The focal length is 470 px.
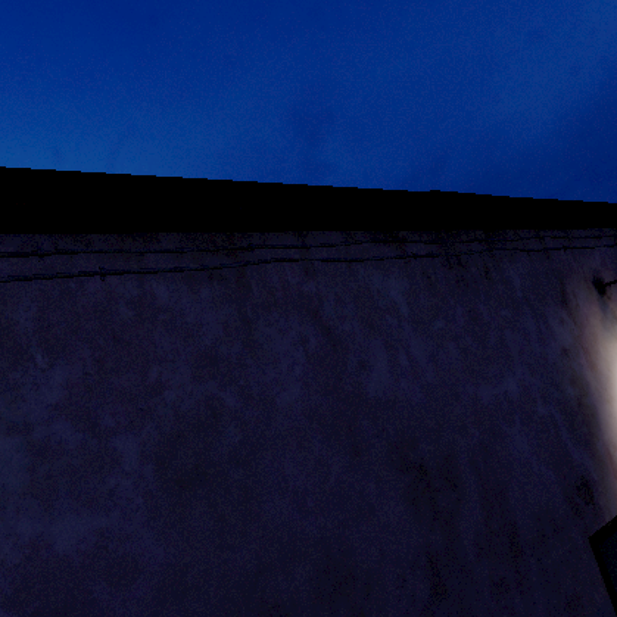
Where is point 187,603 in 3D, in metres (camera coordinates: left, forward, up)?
(0.47, 1.85, -1.14)

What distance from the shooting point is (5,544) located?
63.1 inches

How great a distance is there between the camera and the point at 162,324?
6.97ft

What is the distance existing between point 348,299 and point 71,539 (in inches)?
69.3

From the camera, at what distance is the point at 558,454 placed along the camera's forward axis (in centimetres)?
338

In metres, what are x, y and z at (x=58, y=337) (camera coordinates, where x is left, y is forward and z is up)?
(1.01, 1.88, -0.12)

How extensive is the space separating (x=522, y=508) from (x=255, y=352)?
2001 millimetres

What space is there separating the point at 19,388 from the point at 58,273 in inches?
19.0

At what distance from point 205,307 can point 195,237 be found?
37 cm

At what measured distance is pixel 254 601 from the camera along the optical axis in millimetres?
1989

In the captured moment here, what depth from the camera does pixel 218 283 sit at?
7.68 ft

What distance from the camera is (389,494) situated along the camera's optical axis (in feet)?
8.25

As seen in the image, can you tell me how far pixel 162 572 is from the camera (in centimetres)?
184

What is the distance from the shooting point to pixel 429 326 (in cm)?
307

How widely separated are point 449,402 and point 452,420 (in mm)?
106

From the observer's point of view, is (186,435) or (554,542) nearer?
(186,435)

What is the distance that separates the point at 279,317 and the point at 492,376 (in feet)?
5.44

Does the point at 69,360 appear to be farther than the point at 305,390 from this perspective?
No

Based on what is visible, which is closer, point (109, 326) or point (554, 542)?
point (109, 326)

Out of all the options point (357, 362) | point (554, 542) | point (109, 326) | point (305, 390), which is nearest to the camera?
point (109, 326)

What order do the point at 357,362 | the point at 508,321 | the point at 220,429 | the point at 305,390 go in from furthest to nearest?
the point at 508,321 > the point at 357,362 > the point at 305,390 > the point at 220,429

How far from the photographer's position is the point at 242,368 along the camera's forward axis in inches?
89.5

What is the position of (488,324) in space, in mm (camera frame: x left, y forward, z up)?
(-1277, 3407, -112)
